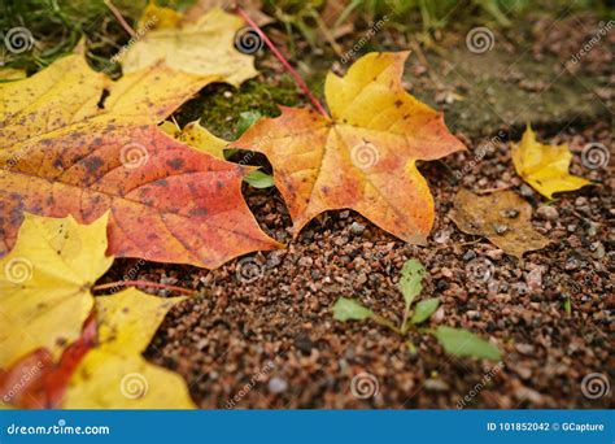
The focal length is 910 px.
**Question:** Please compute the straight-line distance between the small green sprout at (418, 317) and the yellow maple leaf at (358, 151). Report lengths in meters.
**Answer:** I'd say 0.077 m.

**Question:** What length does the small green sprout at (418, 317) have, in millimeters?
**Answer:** Maybe 58 mm.

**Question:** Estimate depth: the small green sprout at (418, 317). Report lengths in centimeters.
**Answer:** The camera is 31.3 cm from the small green sprout at (418, 317).

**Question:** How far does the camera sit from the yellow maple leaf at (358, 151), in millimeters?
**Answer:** The yellow maple leaf at (358, 151) sits about 356 mm away.

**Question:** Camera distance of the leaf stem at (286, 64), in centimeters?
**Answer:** Roughly 38.3 cm from the viewpoint.

